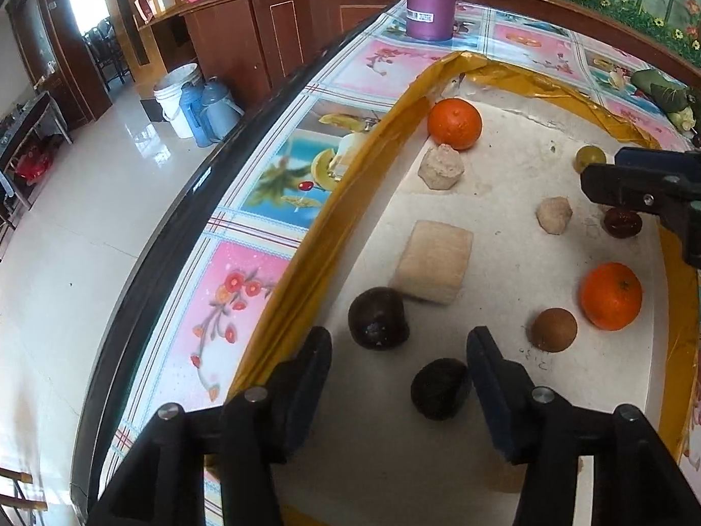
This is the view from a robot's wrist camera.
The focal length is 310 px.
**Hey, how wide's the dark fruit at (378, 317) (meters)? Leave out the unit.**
0.024

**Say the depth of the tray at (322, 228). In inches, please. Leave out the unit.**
4.6

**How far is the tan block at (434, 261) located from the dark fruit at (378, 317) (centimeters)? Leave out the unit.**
3.2

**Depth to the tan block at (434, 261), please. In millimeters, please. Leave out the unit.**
127

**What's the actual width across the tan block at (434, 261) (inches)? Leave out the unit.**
1.1

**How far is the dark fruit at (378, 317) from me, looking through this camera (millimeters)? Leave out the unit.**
124

